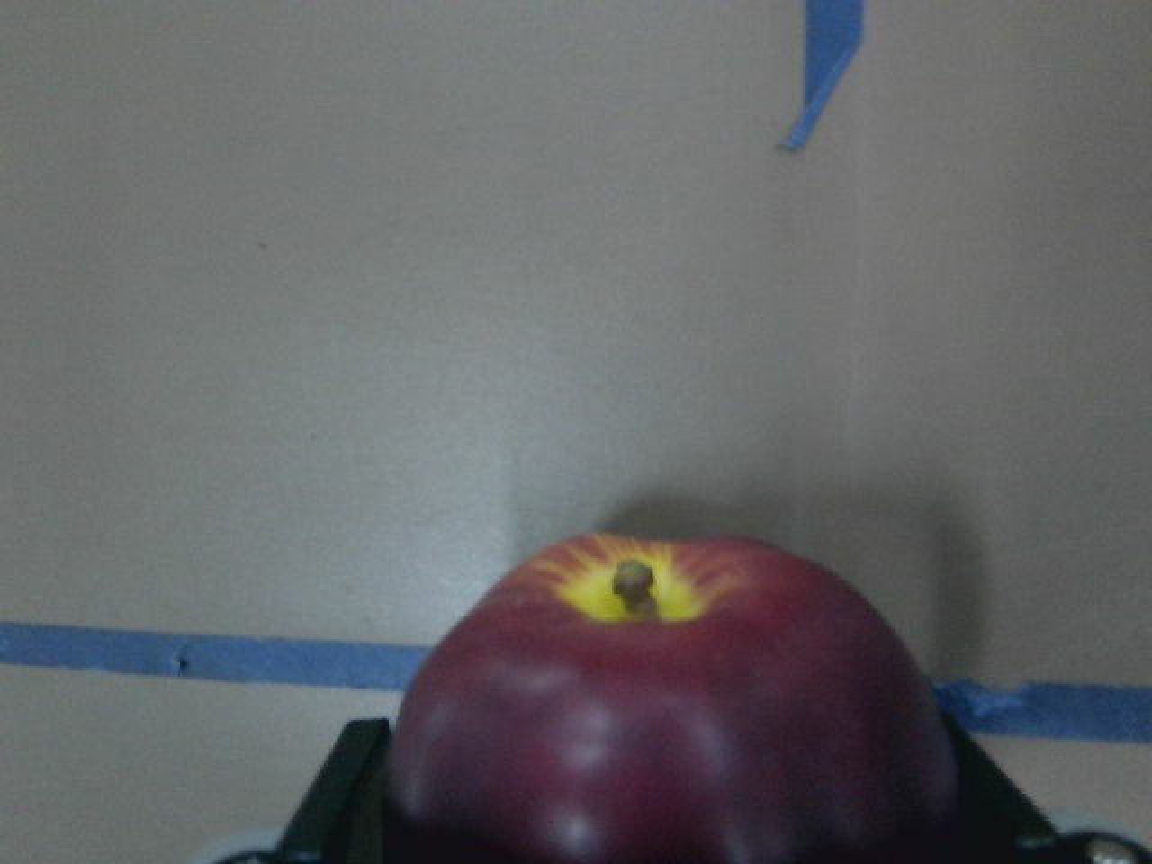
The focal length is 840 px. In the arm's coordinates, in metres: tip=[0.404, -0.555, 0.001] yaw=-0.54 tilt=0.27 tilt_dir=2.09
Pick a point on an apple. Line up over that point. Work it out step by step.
Apple: pixel (666, 702)
Going straight down, the gripper lands at: (644, 728)
Gap right in the picture ≈ 0.013 m
Gap up in the picture ≈ 0.022 m
Picture right, in the arm's axes = (cos(yaw), sin(yaw)) = (cos(-0.54), sin(-0.54)) = (0.858, -0.514)
Picture up, in the arm's axes = (-sin(yaw), cos(yaw)) = (0.514, 0.858)
Move = gap right × picture right + gap up × picture up = 0.013 × (0.858, -0.514) + 0.022 × (0.514, 0.858) = (0.022, 0.012) m
New position = tip + move = (0.404, -0.555) + (0.022, 0.012) = (0.426, -0.543) m
Length of the move = √(0.022² + 0.012²) = 0.025 m
Lined up to begin with (within 0.02 m)? 0.025 ≥ 0.02, so no
